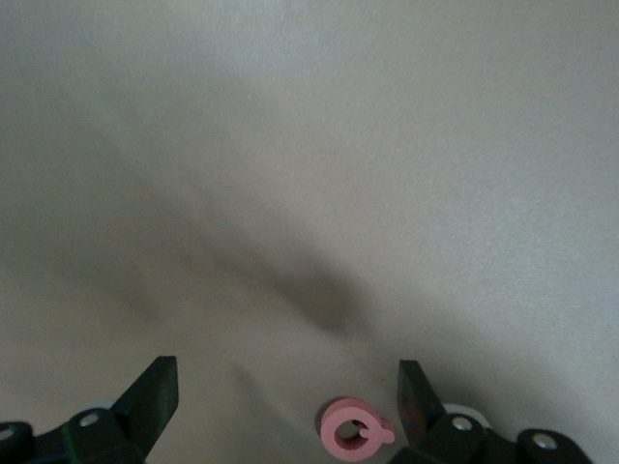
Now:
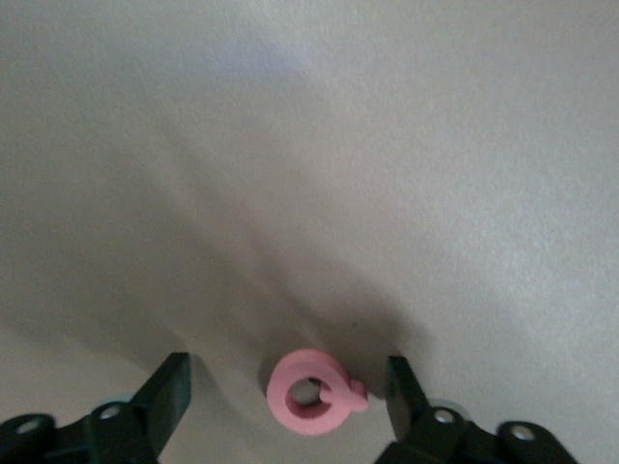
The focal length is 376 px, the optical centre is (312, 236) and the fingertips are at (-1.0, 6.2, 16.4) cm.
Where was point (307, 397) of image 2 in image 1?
[349, 433]
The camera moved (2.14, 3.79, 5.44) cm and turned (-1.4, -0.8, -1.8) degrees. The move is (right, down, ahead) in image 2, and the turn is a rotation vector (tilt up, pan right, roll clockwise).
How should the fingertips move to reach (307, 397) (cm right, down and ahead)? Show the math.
Match in image 1: (349, 433)
Lens distortion: small
With the camera's turn undone = (349, 433) rotated by (1.4, 0.8, 1.8) degrees = (348, 423)
Disparity in x = 348 - 307 = 41 px
Pixels from centre = 348 - 312 = 36 px
Depth = (focal length * move right - pixels from centre * move ahead) / disparity = (376 * 2.14 - 36 * 5.44) / 41 = (804.64 - 195.84) / 41 = 608.8 / 41 = 14.8 cm
Right of the camera = (x - centre x) * depth / focal length = (307 - 312) * 14.8 / 376 = -0.2 cm
Down from the camera = (y - centre y) * depth / focal length = (397 - 236) * 14.8 / 376 = 6.3 cm
From the fingertips = (right, down, depth) - fingertips = (-0.2, 6.3, 14.8) - (-1.0, 6.2, 16.4) = (0.8, 0.1, -1.6) cm
Between the fingers? yes
